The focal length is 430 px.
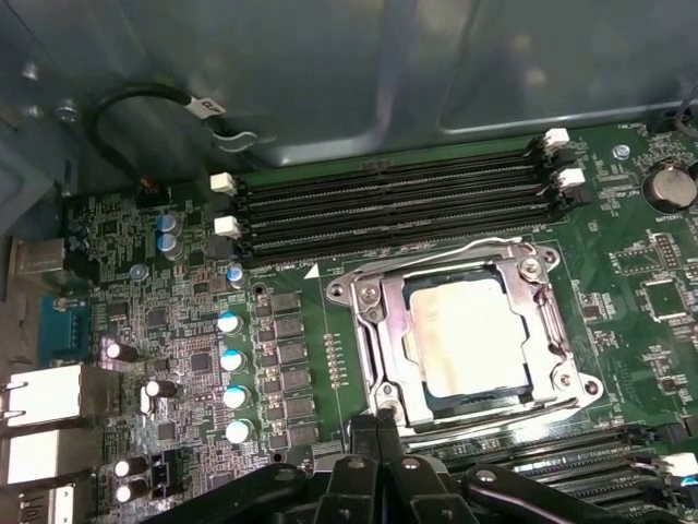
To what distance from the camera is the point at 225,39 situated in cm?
13.6

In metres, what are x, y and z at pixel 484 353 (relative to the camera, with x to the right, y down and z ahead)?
(0.054, 0.034, 0.168)

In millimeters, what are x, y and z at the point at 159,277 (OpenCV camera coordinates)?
(-79, 5, 183)

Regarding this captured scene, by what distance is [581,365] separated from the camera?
175 millimetres

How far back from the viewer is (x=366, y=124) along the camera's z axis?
0.189 m

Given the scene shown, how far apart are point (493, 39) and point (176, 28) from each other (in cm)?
10.6

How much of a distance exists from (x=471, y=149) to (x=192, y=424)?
0.558 ft

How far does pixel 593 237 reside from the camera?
0.193m

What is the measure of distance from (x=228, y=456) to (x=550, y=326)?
0.446 ft

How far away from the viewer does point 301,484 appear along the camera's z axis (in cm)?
10.3

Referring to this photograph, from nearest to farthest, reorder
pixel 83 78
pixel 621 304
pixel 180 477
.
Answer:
pixel 83 78 < pixel 180 477 < pixel 621 304

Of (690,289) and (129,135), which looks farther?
(690,289)

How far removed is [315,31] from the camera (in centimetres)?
13.8

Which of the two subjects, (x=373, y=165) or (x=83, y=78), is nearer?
(x=83, y=78)

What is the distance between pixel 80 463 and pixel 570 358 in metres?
0.184

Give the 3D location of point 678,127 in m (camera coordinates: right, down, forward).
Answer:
(0.154, -0.064, 0.198)

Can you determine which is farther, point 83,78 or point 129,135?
point 129,135

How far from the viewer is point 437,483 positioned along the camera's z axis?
10.2cm

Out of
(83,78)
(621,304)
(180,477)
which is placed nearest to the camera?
(83,78)

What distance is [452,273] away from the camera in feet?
0.601

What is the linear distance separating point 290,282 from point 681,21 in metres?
0.178

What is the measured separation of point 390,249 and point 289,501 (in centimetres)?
11.3

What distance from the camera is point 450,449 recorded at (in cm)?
16.3
